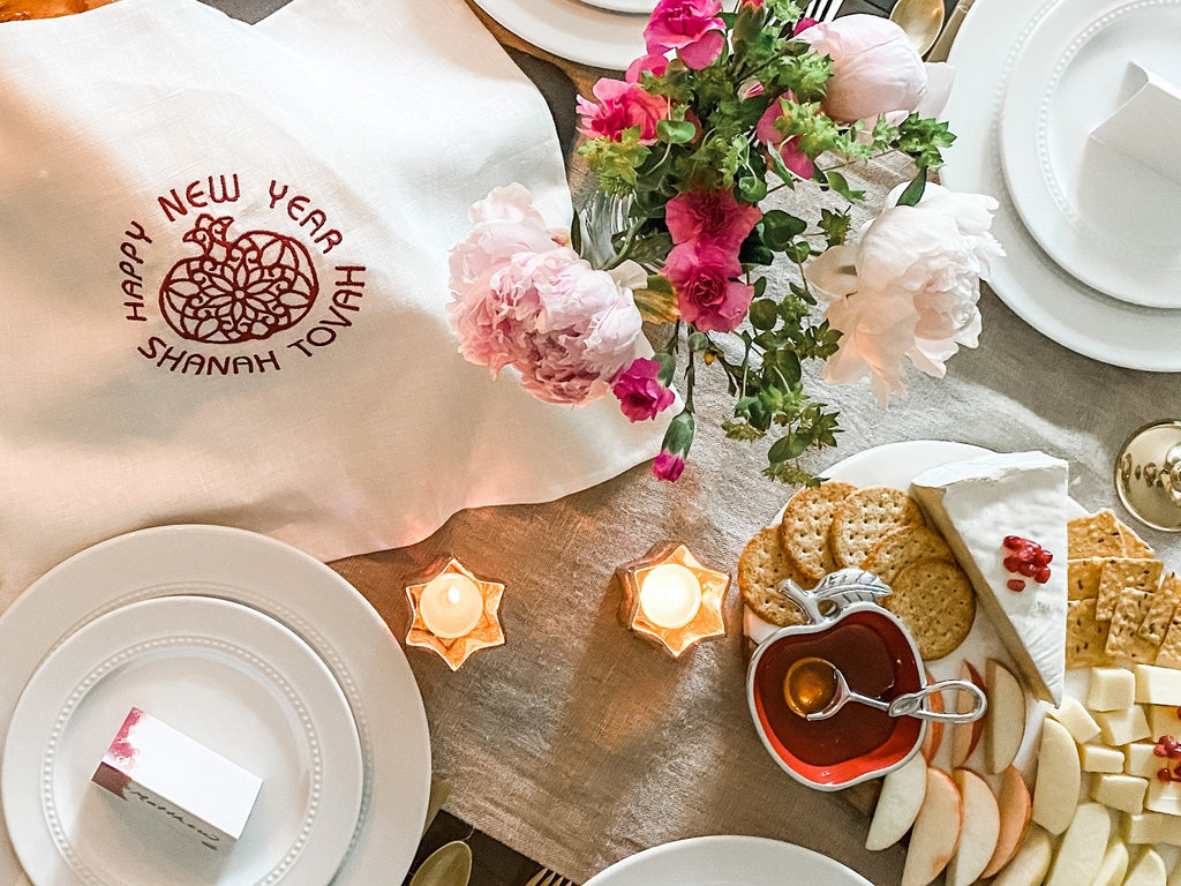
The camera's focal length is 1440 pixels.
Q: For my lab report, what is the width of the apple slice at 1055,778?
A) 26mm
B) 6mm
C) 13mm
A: A) 26mm
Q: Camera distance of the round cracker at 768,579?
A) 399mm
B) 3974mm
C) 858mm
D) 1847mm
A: C) 858mm
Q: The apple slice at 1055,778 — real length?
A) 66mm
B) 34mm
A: A) 66mm
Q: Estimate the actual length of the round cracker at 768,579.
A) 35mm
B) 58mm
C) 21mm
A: B) 58mm
